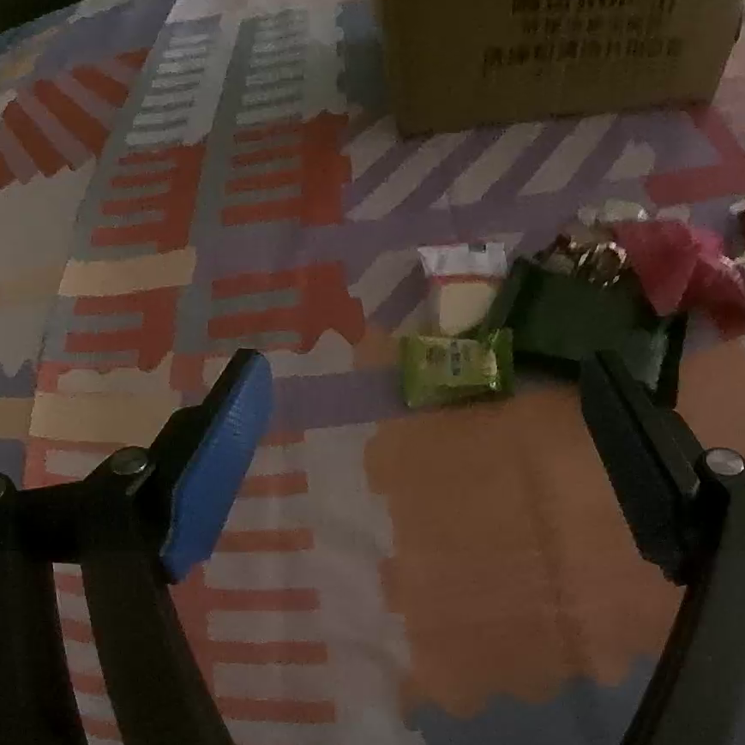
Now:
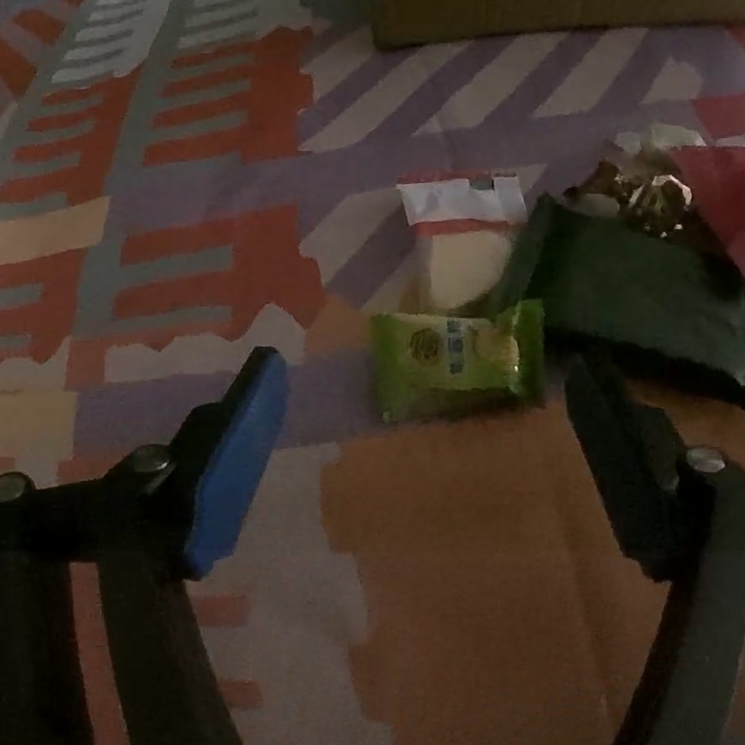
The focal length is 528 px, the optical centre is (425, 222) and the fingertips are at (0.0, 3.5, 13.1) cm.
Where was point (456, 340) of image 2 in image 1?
[456, 353]
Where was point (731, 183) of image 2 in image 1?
[655, 249]
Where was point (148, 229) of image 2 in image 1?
[231, 274]
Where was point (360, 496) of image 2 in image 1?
[391, 460]
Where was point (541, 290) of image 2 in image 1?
[514, 322]
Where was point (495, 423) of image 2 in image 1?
[482, 410]
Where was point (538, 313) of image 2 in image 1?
[509, 337]
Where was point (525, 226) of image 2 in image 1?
[506, 280]
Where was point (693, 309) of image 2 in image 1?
[621, 337]
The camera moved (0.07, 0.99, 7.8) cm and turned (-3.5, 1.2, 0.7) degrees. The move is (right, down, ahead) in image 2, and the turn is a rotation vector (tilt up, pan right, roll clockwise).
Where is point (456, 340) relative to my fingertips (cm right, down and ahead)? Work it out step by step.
In image 1: (456, 353)
Lens distortion: too large to triangulate
Depth ~ 13.8 cm
Right of the camera = (x - centre x) * depth / focal length = (456 - 425) * 13.8 / 528 = 0.8 cm
Down from the camera = (y - centre y) * depth / focal length = (340 - 222) * 13.8 / 528 = 3.1 cm
Offset = (right, down, depth) - fingertips = (0.8, 3.1, 13.8) - (0.0, 3.5, 13.1) = (0.8, -0.4, 0.7) cm
Is that point where the fingertips would close? maybe
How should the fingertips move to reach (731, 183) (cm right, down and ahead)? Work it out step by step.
In image 1: (655, 249)
Lens distortion: too large to triangulate
Depth ~ 15.7 cm
Right of the camera ~ 10.4 cm
Down from the camera ~ -1.3 cm
Offset = (right, down, depth) - fingertips = (10.4, -1.3, 15.7) - (0.0, 3.5, 13.1) = (10.4, -4.8, 2.6) cm
Is that point where the fingertips would close? no
